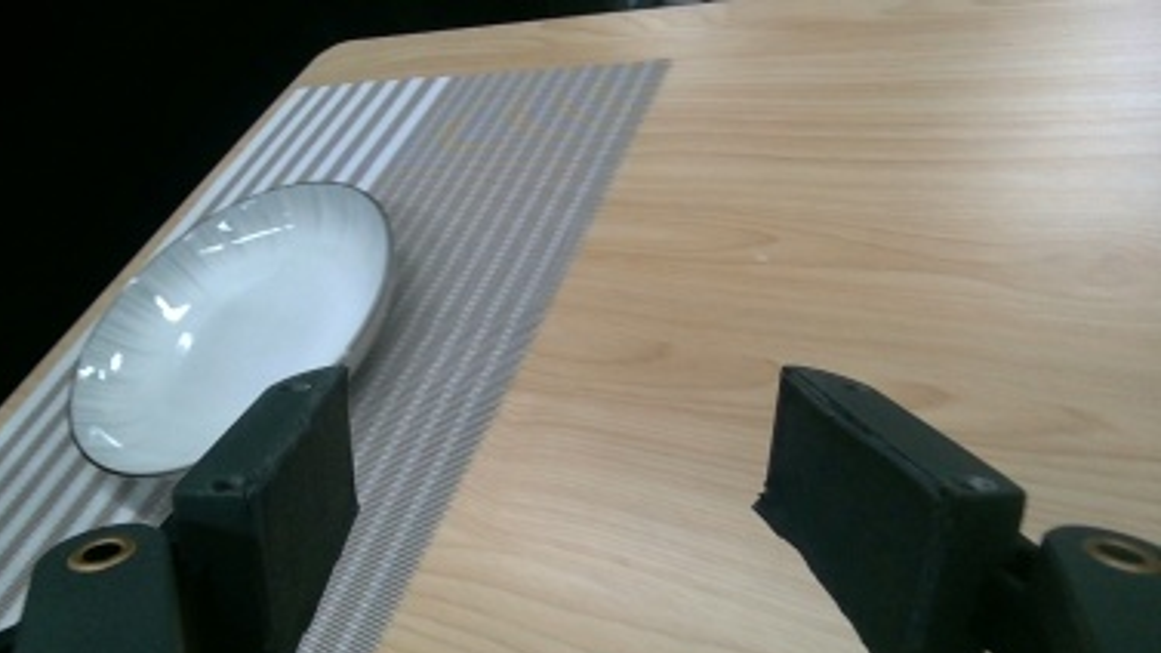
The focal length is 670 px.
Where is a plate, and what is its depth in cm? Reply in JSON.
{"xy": [250, 306], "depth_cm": 36.9}
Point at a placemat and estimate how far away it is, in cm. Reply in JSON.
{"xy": [481, 152], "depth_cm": 37.9}
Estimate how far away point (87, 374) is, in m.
0.334
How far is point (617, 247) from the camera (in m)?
0.298
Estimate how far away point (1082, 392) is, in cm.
19.7
